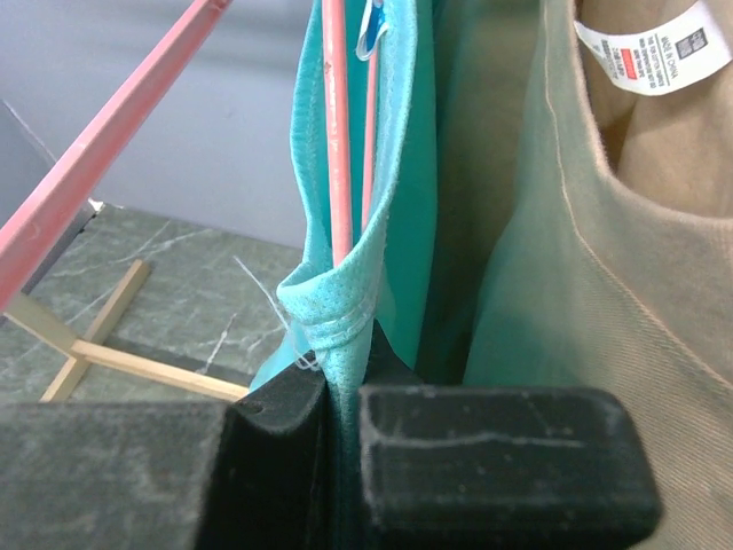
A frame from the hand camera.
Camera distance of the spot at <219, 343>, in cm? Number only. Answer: 55.7
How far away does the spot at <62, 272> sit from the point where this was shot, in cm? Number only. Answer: 62.1
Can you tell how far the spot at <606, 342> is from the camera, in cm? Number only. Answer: 10.2
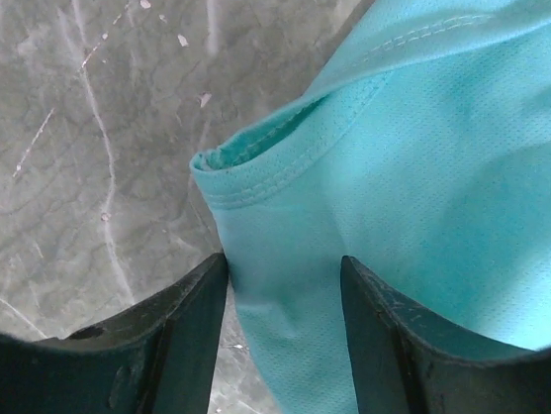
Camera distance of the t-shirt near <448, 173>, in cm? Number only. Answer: 13.6
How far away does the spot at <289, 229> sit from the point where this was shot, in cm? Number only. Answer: 13.9
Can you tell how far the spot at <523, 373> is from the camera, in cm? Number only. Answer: 3.8
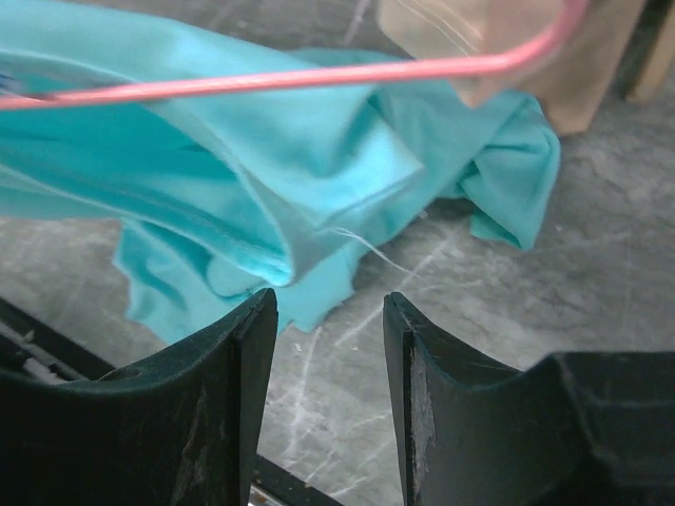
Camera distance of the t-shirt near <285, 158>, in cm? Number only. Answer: 15.1
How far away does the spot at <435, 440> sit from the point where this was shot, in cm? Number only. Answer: 8.0
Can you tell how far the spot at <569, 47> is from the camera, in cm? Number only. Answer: 29.4
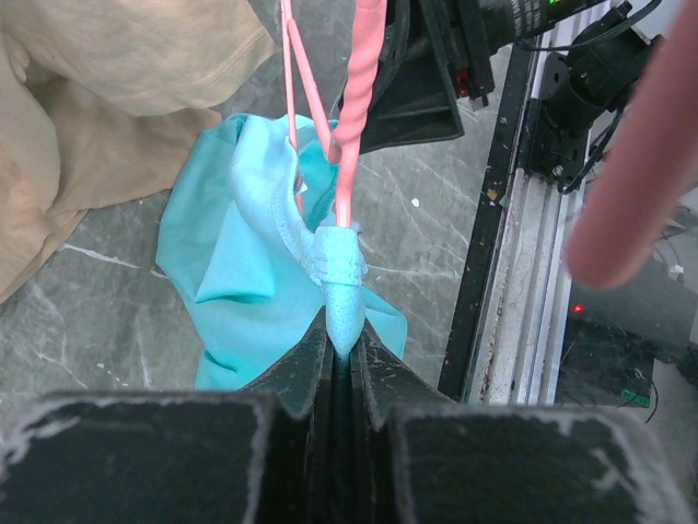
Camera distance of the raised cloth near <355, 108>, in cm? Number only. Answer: 9.9
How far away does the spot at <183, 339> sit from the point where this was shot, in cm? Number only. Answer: 42.4
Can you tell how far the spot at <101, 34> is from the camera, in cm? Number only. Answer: 25.4
